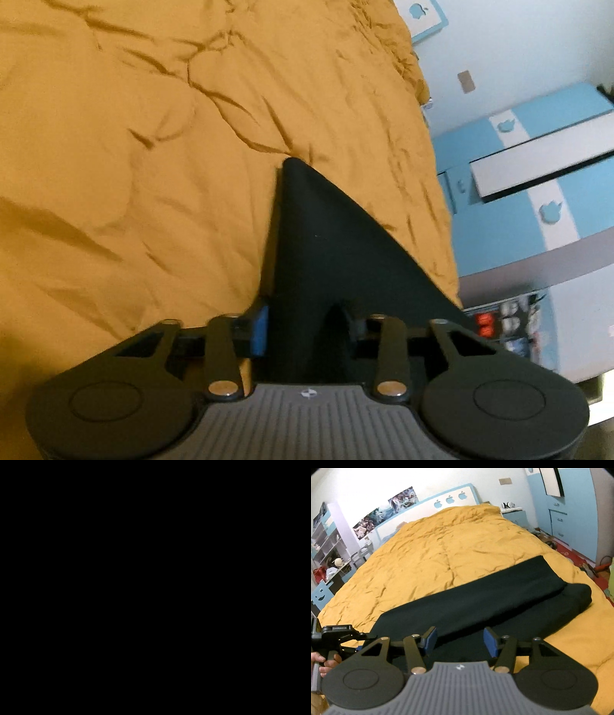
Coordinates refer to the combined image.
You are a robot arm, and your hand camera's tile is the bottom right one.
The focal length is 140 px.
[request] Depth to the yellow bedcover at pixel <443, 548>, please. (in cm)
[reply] 69.8 cm.
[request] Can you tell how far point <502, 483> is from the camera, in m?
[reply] 1.402 m.
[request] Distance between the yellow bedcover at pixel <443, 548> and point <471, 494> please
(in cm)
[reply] 133.1 cm.
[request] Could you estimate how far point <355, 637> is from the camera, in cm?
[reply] 23.4 cm.
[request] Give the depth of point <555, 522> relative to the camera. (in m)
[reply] 1.233 m.
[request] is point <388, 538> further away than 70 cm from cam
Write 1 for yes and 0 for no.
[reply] 1
